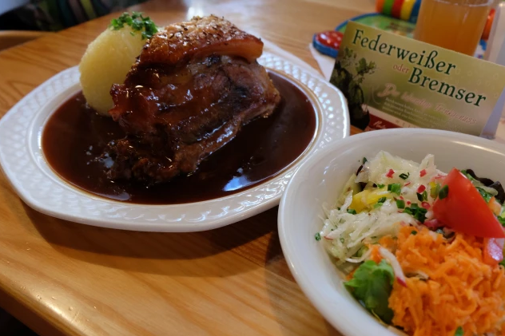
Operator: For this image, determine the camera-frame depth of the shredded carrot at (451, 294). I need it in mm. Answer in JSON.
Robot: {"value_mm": 244}
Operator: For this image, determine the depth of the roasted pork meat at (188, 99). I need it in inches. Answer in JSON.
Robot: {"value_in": 14.6}
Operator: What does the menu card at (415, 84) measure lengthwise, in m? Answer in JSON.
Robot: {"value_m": 0.135}
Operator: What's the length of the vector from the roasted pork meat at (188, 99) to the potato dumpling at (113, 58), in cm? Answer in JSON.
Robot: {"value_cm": 10.1}
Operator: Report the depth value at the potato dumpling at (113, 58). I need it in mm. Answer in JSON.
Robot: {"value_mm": 423}
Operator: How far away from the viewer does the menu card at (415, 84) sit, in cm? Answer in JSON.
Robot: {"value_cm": 38.8}
